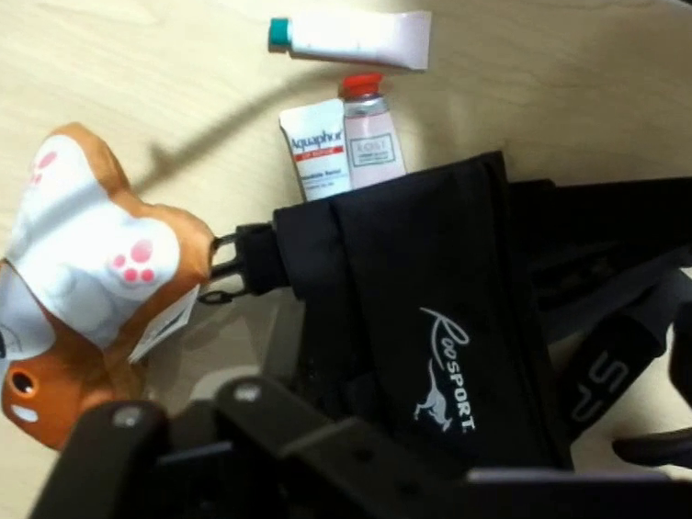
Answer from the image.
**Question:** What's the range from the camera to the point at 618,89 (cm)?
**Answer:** I'd say 29.5 cm.

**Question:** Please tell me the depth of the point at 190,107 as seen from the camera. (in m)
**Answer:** 0.311 m from the camera.

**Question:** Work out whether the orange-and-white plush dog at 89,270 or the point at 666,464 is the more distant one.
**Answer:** The farther one is the point at 666,464.

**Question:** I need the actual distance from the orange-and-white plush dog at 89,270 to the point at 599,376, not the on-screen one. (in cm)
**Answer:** Roughly 22.7 cm in a straight line.

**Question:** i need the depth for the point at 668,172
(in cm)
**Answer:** Looks like 30.2 cm.

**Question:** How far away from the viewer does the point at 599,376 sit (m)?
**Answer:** It's 0.310 m away.

